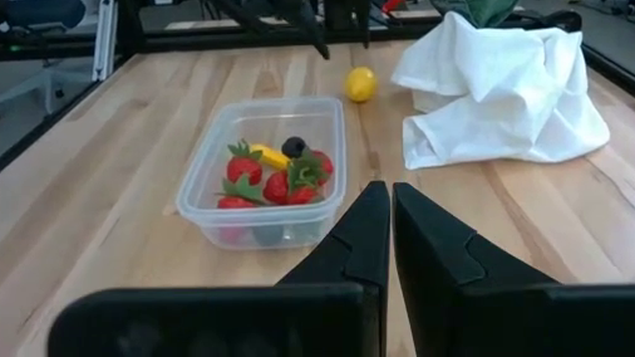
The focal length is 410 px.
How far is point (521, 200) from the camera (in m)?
0.351
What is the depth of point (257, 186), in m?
0.339
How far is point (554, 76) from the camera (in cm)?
39.2
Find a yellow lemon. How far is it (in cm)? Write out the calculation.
Position in the image: (360, 79)
Edge pixels: (361, 67), (361, 101)
Apparent size = 101 - 67 = 34 px
Real size ≈ 4.2 cm
Depth = focal length * real size / apparent size = 410 * 4.2 / 34 = 50.6 cm
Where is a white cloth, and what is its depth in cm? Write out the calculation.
Position in the image: (497, 82)
Edge pixels: (414, 92), (587, 83)
Apparent size = sqrt((587 - 414)^2 + (92 - 83)^2) = 173 px
Real size ≈ 17.8 cm
Depth = focal length * real size / apparent size = 410 * 17.8 / 173 = 42.2 cm
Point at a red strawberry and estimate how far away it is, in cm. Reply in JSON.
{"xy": [275, 192], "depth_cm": 32.2}
